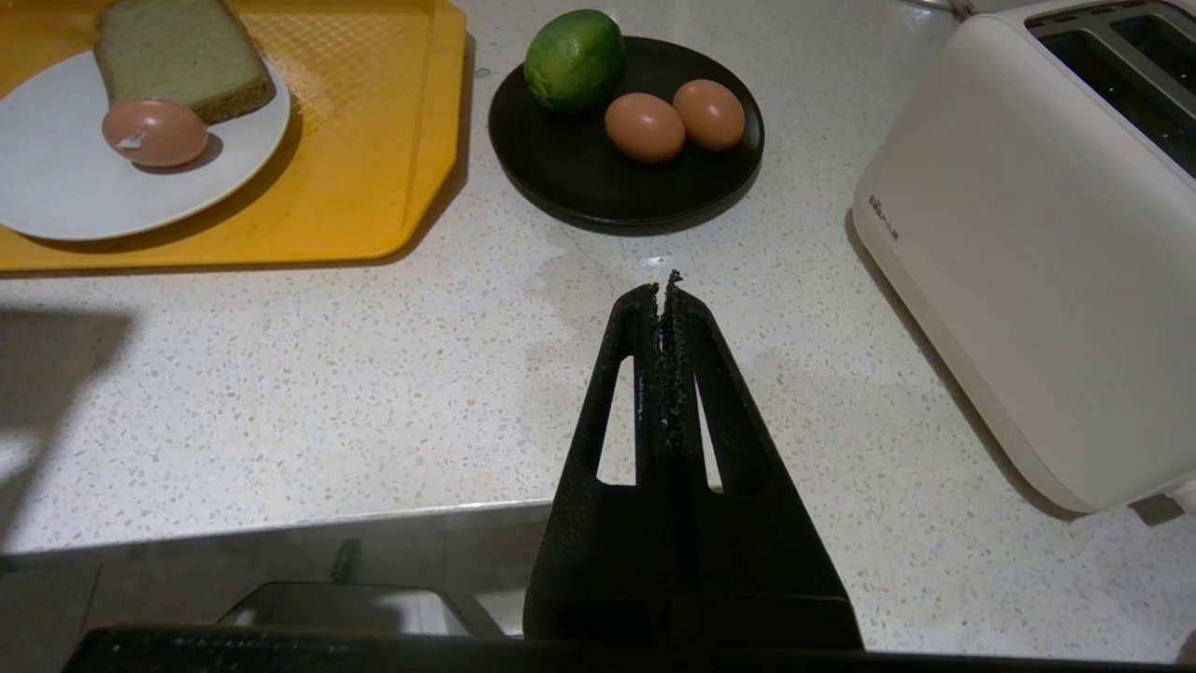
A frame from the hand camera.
Can you work out the 3D position of the bread relative to the camera? Please use x right, y down, z forward and give the numbers in m.
Answer:
-0.307, -0.209, 0.431
What is the camera-relative position of the toaster, in m, with the axes x right, y down, z forward?
Answer:
0.200, -0.061, 0.282
Please state where the egg is relative to the camera as three numbers (x, y, z) in m, using axes x right, y down, z forward.
Answer:
0.031, -0.145, 0.411
